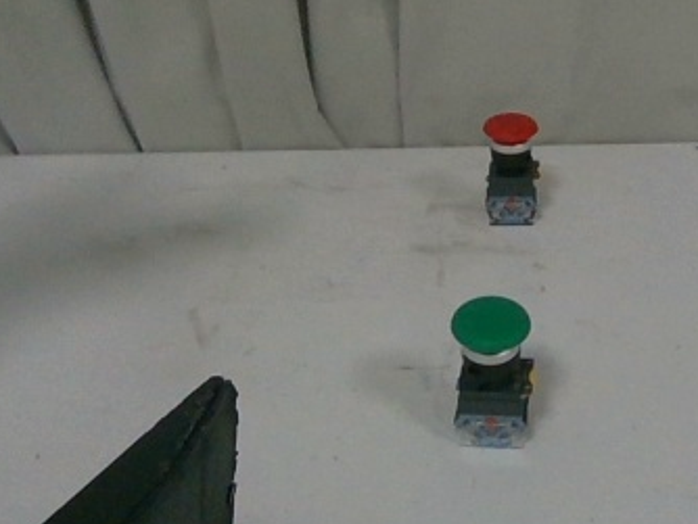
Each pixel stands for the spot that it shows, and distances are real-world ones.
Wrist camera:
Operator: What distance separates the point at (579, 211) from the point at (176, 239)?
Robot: The real-world distance between the point at (579, 211) and the point at (176, 239) is approximately 29.7 centimetres.
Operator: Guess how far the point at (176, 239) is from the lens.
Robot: The point at (176, 239) has a depth from the camera of 63.5 centimetres.
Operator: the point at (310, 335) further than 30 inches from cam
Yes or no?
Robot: no
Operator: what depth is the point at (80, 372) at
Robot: Seen from the camera, the point at (80, 372) lies at a depth of 52.8 centimetres.
